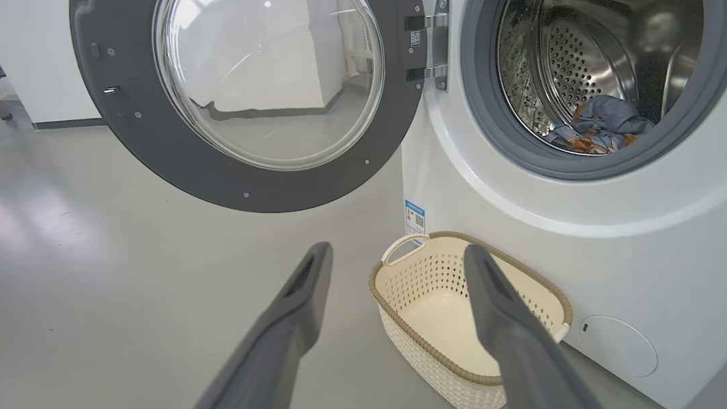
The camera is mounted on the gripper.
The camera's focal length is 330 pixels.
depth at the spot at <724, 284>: 0.302 meters.
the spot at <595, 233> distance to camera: 0.404 meters.
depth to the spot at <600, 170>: 0.383 meters.
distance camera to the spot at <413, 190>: 0.682 meters.
